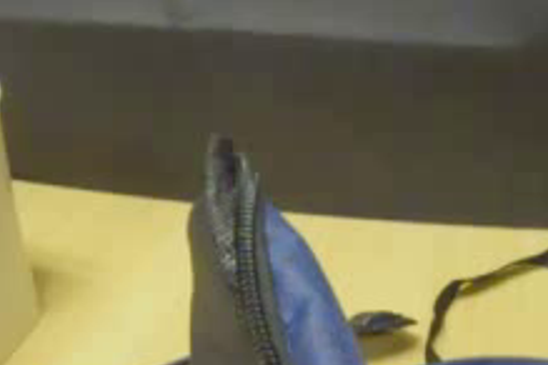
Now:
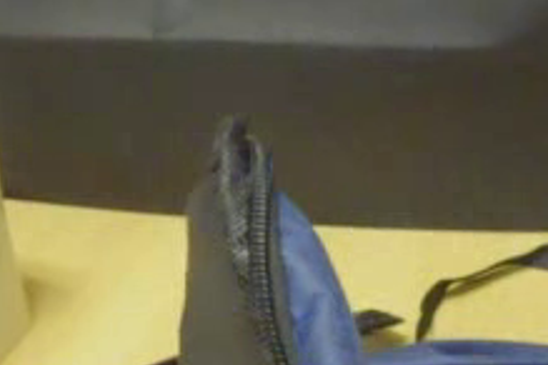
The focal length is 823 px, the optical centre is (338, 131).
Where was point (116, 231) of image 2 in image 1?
[126, 217]
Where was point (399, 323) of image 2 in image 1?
[411, 325]
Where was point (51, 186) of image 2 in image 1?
[62, 169]
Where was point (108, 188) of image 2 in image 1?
[121, 173]
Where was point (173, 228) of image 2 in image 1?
[180, 228]
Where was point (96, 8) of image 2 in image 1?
out of view
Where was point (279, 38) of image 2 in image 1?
[296, 30]
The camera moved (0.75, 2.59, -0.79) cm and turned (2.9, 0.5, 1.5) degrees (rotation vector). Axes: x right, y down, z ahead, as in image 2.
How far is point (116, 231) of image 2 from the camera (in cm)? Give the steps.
Match in image 1: (126, 217)
Lens distortion: too large to triangulate
Depth by eye ~ 70.3 cm
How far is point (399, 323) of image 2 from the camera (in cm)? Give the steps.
Match in image 1: (411, 325)
Lens distortion: too large to triangulate
Depth by eye ~ 54.2 cm
